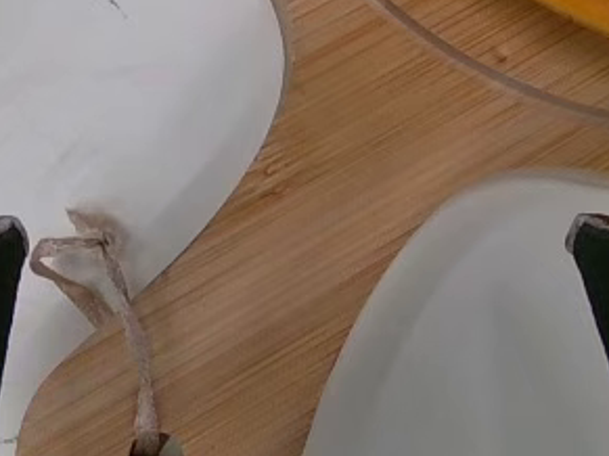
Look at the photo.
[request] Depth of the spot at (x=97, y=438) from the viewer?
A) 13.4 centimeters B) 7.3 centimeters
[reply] A)
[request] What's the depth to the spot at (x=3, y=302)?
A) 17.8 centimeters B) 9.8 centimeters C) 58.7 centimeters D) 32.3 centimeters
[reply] B)
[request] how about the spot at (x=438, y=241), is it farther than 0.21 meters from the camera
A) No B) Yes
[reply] A)
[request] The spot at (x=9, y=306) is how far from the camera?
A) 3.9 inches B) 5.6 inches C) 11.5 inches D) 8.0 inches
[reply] A)
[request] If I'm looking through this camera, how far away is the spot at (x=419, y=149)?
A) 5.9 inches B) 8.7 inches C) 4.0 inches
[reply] A)
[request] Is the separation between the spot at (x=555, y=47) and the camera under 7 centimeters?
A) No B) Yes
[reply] A)
